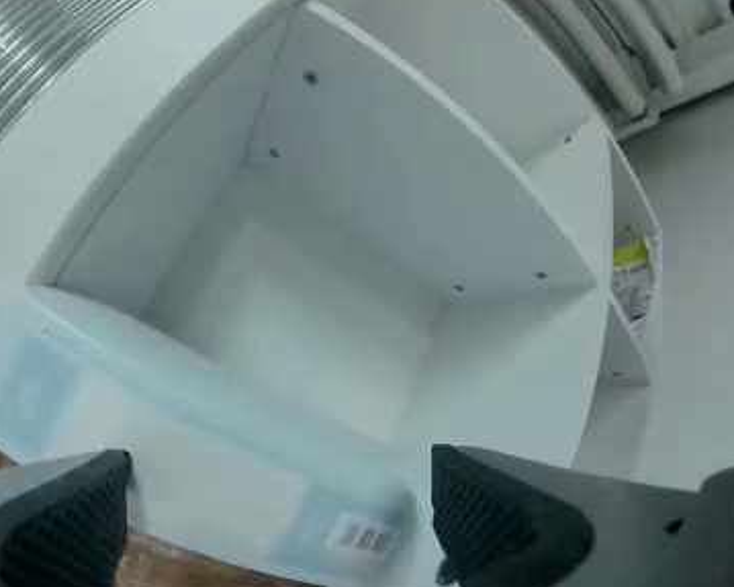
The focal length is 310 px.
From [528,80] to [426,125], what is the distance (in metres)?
0.34

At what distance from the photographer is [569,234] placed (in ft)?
0.94

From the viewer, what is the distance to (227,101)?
0.18 metres

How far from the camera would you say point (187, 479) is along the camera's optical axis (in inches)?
3.63

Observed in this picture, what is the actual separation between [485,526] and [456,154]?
26.2 centimetres

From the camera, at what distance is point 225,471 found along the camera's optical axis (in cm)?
10.1

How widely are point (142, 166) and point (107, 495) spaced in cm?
14.1

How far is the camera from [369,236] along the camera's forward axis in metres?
0.43

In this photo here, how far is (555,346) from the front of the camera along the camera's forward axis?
0.33m

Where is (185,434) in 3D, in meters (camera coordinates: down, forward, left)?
(0.054, 0.095, 0.066)

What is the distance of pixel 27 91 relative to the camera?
23.1 centimetres

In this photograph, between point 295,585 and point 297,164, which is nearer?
point 297,164

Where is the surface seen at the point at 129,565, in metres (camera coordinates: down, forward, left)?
(0.418, 0.274, 0.325)

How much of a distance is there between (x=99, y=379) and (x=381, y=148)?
11.08 inches

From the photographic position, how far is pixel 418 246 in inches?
15.86

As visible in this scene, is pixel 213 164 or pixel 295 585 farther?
pixel 295 585

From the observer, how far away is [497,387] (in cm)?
35.6

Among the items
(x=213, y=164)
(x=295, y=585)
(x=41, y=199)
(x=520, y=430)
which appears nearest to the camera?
(x=41, y=199)

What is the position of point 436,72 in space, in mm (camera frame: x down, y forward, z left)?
(-360, 461, -130)

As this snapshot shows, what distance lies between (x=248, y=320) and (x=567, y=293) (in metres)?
0.38

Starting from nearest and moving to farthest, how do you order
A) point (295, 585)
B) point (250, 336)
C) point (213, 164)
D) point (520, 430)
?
point (213, 164) < point (520, 430) < point (250, 336) < point (295, 585)

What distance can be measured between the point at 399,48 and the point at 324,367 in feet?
1.67

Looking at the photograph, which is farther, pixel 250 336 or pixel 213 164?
pixel 250 336
